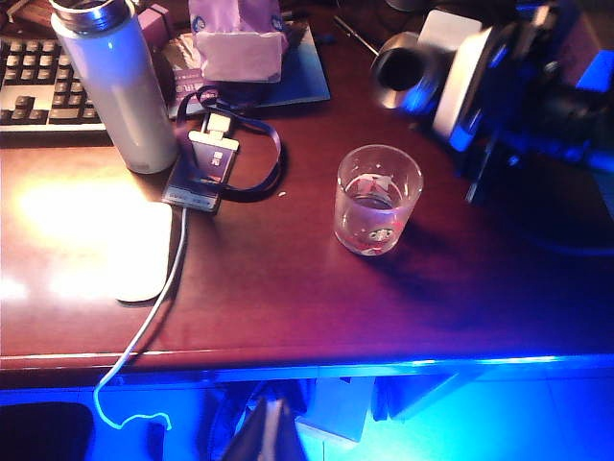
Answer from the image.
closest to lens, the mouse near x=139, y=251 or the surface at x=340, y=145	the mouse near x=139, y=251
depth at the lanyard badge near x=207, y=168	50.6 cm
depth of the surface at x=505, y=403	116.8 cm
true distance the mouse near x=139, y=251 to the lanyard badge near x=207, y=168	12.3 cm
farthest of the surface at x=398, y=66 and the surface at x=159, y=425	the surface at x=159, y=425
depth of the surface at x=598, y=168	34.1 cm
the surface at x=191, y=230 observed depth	47.1 cm
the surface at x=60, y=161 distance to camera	50.9 cm
